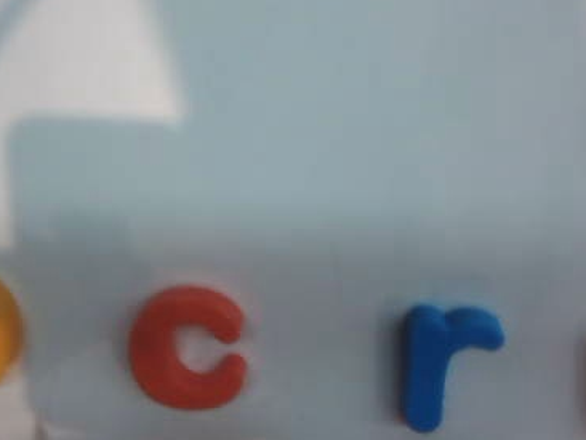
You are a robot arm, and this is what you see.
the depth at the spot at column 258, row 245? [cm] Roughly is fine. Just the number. 13
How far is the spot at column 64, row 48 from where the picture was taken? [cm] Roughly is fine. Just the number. 12
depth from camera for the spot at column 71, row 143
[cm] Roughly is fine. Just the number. 13
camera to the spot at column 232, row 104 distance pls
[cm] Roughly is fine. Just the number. 13
